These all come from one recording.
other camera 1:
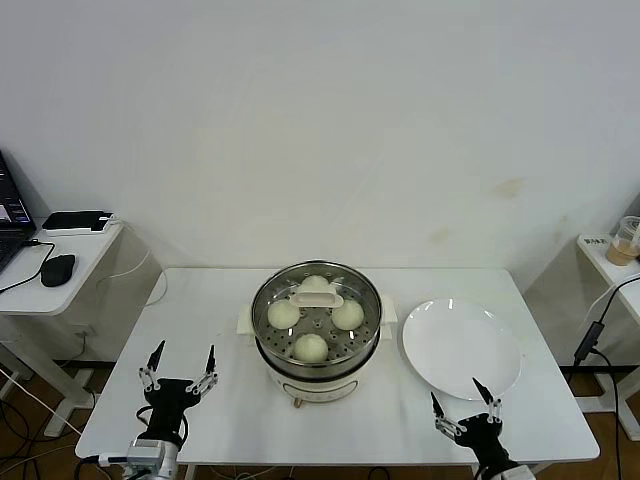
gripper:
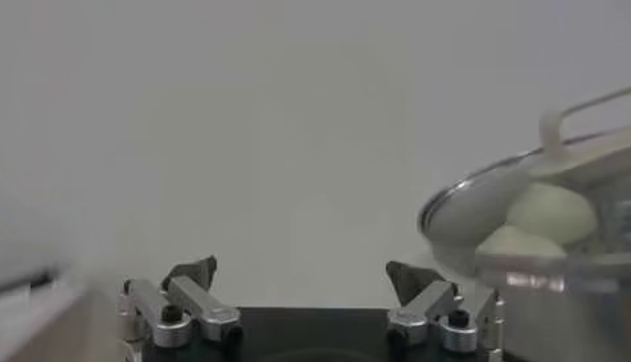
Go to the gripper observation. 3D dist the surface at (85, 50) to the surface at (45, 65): 6.7 centimetres
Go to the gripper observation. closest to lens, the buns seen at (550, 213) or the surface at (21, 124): The buns seen at (550, 213)
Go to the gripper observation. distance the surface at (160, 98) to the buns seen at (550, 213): 52.7 centimetres
